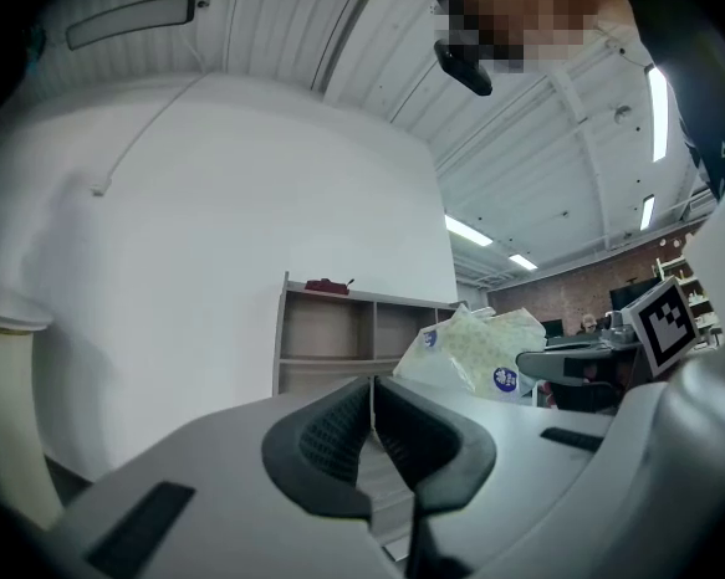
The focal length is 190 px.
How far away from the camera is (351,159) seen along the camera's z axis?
1.07m

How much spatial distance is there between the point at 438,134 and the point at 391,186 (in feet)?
3.06

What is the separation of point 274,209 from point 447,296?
1.09 metres

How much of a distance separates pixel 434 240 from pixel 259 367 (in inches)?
48.42

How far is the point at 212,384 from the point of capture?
0.55 metres

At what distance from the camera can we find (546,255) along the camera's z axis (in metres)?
2.78

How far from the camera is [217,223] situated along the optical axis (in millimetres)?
676

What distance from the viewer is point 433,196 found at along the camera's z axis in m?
1.36

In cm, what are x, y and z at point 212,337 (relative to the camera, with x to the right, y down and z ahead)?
(-55.7, 17.8, 58.6)

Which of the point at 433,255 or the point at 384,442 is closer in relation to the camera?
the point at 384,442

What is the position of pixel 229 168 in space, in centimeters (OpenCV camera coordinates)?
(-67.9, -60.6, 74.1)

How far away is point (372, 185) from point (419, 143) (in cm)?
106.5

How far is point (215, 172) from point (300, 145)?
20.04 inches

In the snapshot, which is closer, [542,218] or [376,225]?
[376,225]

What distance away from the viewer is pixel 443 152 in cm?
153.7

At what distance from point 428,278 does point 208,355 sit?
1.14 metres

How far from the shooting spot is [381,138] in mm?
1283

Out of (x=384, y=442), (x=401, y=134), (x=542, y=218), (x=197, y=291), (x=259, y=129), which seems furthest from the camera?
(x=542, y=218)

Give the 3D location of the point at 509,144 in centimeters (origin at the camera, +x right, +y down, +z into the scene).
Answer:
(137.5, -138.3, 120.8)

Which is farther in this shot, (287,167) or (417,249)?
(417,249)

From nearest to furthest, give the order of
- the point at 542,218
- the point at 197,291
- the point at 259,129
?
1. the point at 197,291
2. the point at 259,129
3. the point at 542,218

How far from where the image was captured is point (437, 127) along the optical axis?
1.30 meters

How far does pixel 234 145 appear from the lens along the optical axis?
0.77 m
